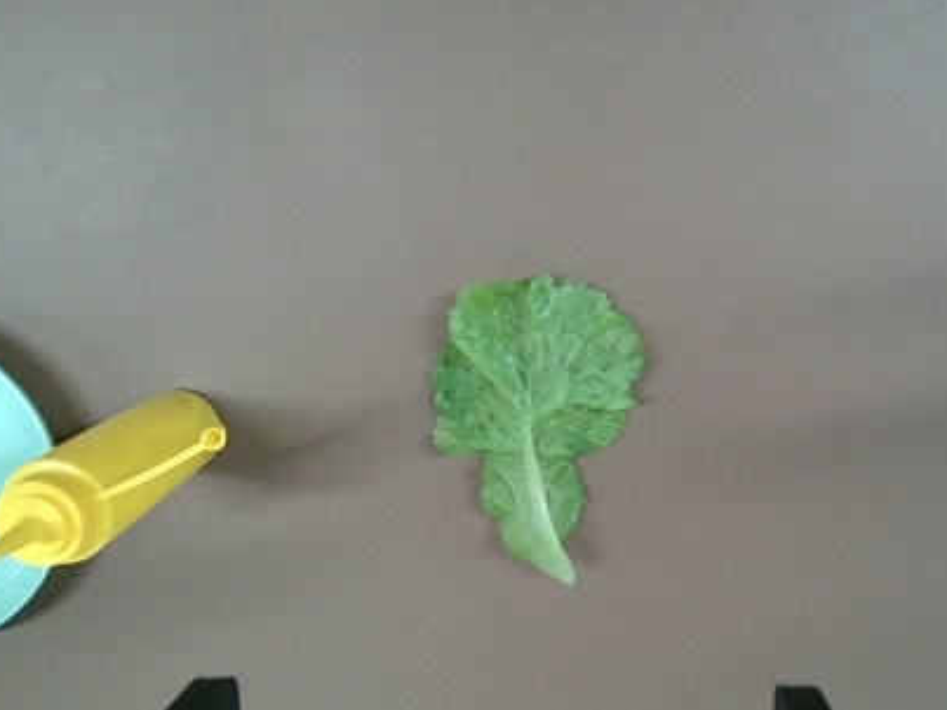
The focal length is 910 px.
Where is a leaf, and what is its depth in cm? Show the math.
Pixel: (539, 365)
Endpoints: (489, 511), (568, 282)
Size in the image = √((568 − 489)² + (511 − 282)²) = 242 px
Actual size ≈ 13.8 cm
Depth = focal length × actual size ÷ size in the image = 910 × 13.8 ÷ 242 = 51.9 cm
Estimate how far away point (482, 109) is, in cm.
48.6
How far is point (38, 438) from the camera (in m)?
0.502
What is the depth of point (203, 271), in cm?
50.0
